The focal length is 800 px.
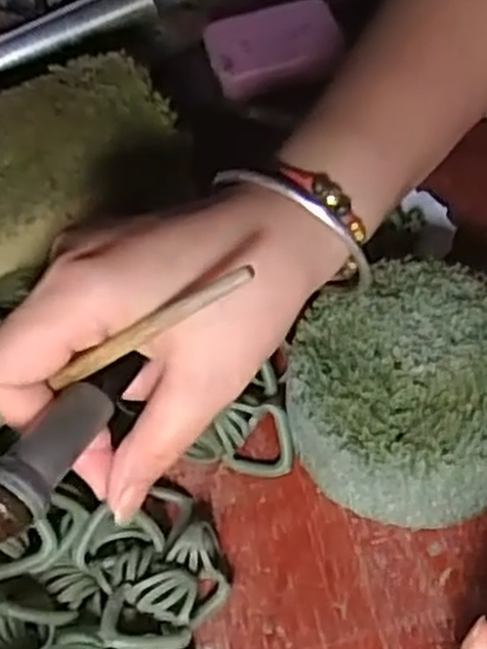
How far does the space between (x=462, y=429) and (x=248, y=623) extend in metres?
0.113

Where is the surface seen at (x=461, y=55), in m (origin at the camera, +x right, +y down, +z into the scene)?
(0.087, -0.104, 0.323)

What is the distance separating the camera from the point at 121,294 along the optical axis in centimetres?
26.6

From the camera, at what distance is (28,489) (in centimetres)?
25.0

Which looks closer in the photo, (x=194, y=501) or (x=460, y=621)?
(x=460, y=621)

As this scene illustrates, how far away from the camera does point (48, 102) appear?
1.378 feet

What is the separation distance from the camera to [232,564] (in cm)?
32.0

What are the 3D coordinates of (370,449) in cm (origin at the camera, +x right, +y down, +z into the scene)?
(4.7, 4.7, 29.2)

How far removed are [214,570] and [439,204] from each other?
0.211 metres

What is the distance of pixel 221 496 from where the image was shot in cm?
33.8

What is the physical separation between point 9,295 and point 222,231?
145mm

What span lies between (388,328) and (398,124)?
0.076 metres

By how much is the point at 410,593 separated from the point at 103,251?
0.556 feet

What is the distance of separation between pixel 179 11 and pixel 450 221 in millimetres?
210

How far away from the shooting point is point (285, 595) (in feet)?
1.015

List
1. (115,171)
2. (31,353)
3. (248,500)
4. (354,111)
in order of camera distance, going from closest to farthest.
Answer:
1. (31,353)
2. (354,111)
3. (248,500)
4. (115,171)

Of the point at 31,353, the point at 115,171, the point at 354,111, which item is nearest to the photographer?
the point at 31,353

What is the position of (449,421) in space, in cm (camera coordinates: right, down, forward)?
(7.7, 3.6, 29.2)

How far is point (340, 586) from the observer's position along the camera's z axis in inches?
12.09

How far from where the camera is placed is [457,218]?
399 mm

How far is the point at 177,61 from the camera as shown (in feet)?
1.631

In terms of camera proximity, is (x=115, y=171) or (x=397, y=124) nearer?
(x=397, y=124)
